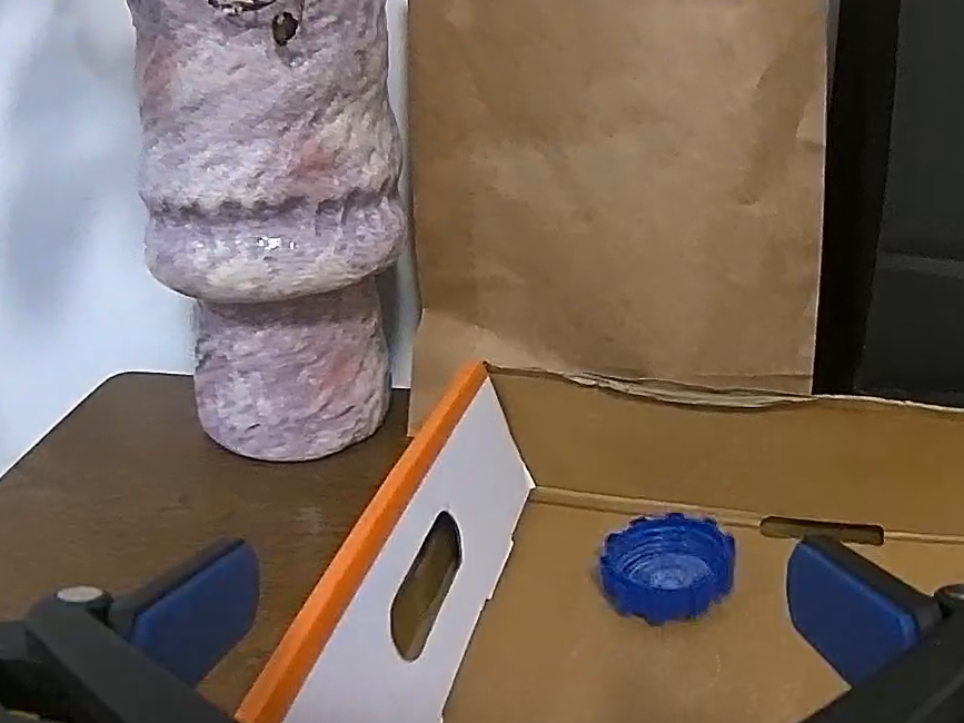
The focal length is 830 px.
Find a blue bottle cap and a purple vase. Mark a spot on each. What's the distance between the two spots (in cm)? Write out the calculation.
Blue bottle cap: at (666, 567), depth ≈ 31.4 cm
Purple vase: at (275, 220), depth ≈ 35.5 cm
Gap in the image plane ≈ 21.9 cm
Depth gap = 35.5 − 31.4 = 4.1 cm
Distance = √(gap in the image plane² + depth gap²) = √(21.9² + 4.1²) = 22.3 cm
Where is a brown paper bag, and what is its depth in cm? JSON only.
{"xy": [619, 154], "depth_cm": 38.2}
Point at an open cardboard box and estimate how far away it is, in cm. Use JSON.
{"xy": [753, 454], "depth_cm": 35.7}
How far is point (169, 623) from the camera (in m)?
0.106
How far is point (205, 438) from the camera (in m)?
0.438
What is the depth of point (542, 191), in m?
0.398
